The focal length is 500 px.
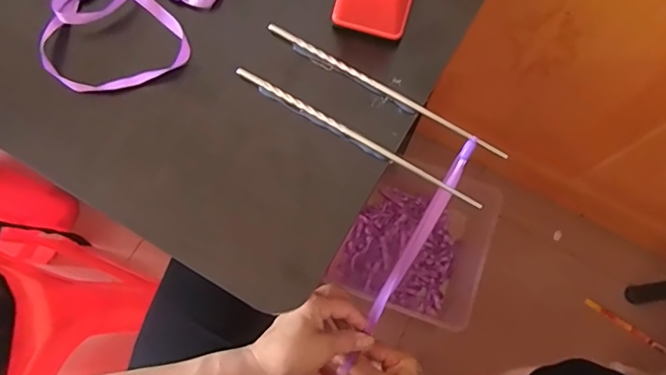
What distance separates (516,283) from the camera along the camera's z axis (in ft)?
4.11

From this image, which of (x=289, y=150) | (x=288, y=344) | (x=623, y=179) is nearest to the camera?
(x=289, y=150)

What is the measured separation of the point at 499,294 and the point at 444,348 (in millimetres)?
197

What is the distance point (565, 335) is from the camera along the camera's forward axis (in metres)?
1.19

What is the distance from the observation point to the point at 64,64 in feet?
1.42

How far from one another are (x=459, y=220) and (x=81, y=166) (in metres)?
0.92

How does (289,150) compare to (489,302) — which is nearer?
(289,150)

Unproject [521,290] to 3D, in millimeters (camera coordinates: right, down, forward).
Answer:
(470, 255, 1252)

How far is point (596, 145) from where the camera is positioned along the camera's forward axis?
2.964 ft

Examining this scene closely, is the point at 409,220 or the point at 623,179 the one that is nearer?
the point at 623,179

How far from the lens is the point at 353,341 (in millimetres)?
501

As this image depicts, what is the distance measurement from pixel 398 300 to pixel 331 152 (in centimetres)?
74.4

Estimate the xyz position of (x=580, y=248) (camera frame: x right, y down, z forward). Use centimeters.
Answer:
(58.2, 14.4, 118.1)

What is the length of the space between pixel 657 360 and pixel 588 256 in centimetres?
25.0

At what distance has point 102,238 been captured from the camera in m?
1.15

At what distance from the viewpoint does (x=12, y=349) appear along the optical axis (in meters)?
0.62

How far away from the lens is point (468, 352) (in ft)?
4.20

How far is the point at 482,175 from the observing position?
1.24 metres

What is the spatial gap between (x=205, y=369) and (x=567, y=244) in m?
1.00

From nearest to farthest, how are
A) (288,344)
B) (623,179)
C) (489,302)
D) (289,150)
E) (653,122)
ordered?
1. (289,150)
2. (288,344)
3. (653,122)
4. (623,179)
5. (489,302)

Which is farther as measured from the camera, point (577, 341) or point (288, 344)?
point (577, 341)

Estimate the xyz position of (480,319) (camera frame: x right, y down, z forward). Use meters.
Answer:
(0.375, 0.333, 1.278)

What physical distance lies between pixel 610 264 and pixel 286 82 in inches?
40.50
